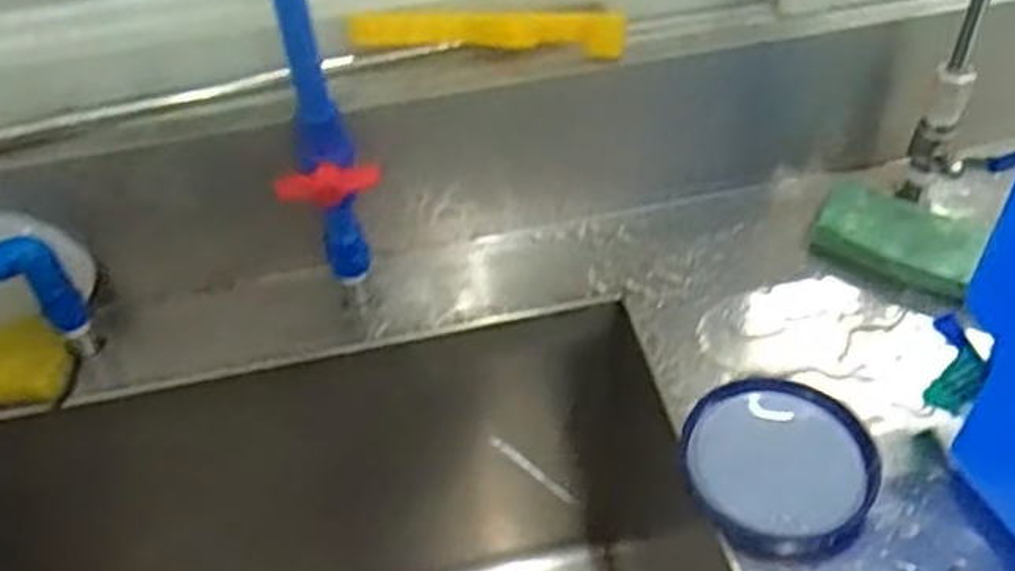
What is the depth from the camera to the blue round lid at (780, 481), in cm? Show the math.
Edges: (682, 466), (881, 466)
Real size across the view ≈ 12.8 cm
Apparent size = 881 − 682 = 199 px
Focal length ≈ 980 px
Distance = focal length × real size / apparent size = 980 × 12.8 / 199 = 63.0 cm
